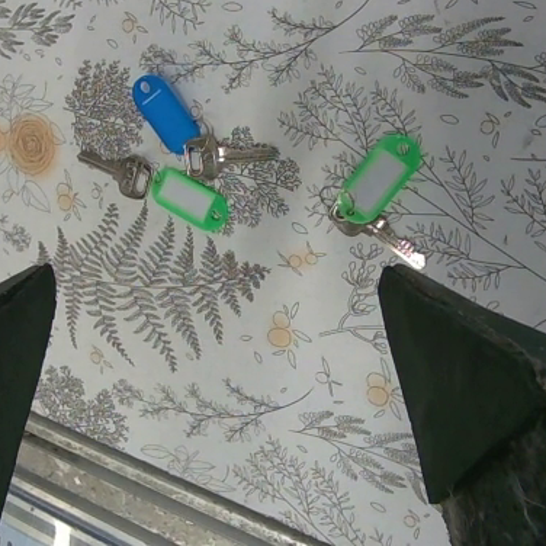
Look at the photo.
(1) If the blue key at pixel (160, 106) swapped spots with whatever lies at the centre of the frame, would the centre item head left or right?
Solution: Left
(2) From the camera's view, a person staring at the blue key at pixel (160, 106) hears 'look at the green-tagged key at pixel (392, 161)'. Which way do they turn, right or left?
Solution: Right
